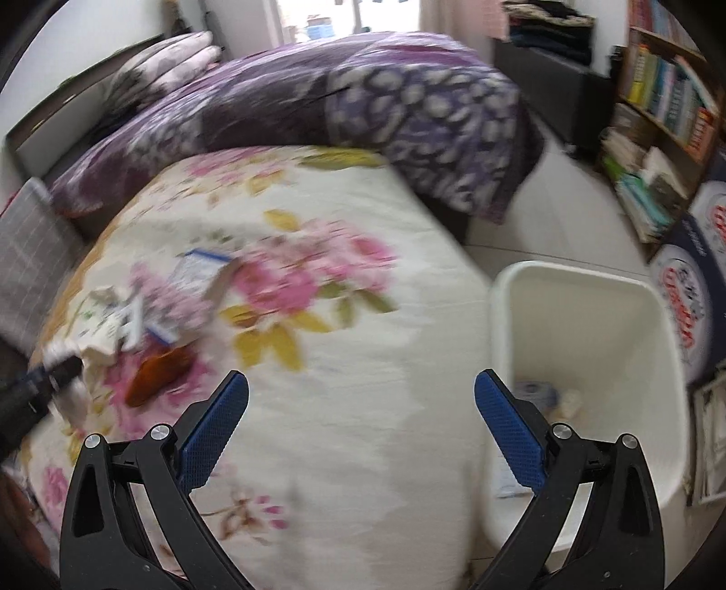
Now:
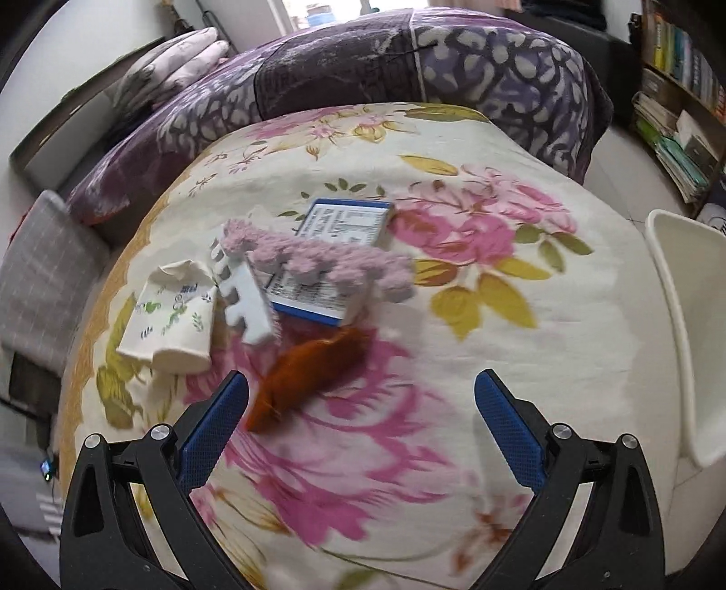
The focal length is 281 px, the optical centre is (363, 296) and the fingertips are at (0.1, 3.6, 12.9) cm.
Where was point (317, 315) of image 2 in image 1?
[165, 337]
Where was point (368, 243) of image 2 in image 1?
[201, 292]
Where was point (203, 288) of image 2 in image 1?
[119, 307]
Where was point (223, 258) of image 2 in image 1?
[132, 288]
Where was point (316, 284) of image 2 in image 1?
[166, 317]
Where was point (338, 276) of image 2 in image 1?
[171, 315]
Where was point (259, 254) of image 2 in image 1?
[144, 291]
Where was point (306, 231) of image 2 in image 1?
[174, 277]
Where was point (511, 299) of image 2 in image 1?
[290, 346]
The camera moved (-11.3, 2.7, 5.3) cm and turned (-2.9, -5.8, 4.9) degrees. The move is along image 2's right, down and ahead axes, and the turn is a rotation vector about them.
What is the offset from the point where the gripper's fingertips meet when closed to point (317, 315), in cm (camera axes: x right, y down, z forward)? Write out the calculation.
Match in image 1: (165, 337)
Lens distortion: too large to triangulate
Estimated depth ≈ 14.6 cm
Right of the camera = (x - centre x) * depth / focal length = (317 - 363) * 14.6 / 281 = -2.4 cm
Down from the camera = (y - centre y) * depth / focal length = (315 - 296) * 14.6 / 281 = 1.0 cm
Offset = (right, down, depth) - fingertips = (-2.4, 1.0, 14.6) - (0.1, 3.6, 12.9) = (-2.5, -2.6, 1.7) cm
Between the fingers? no
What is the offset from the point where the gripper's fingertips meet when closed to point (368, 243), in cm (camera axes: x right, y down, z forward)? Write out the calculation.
Match in image 1: (201, 292)
Lens distortion: too large to triangulate
Estimated depth ≈ 16.1 cm
Right of the camera = (x - centre x) * depth / focal length = (368 - 363) * 16.1 / 281 = 0.3 cm
Down from the camera = (y - centre y) * depth / focal length = (243 - 296) * 16.1 / 281 = -3.0 cm
Offset = (right, down, depth) - fingertips = (0.3, -3.0, 16.1) - (0.1, 3.6, 12.9) = (0.2, -6.6, 3.2) cm
Between the fingers? no
